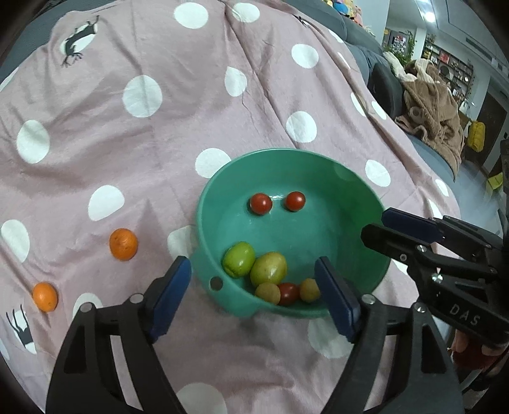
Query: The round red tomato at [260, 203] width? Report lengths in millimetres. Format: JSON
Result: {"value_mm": 29}
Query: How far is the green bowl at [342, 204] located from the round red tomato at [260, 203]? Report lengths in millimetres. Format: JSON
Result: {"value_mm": 114}
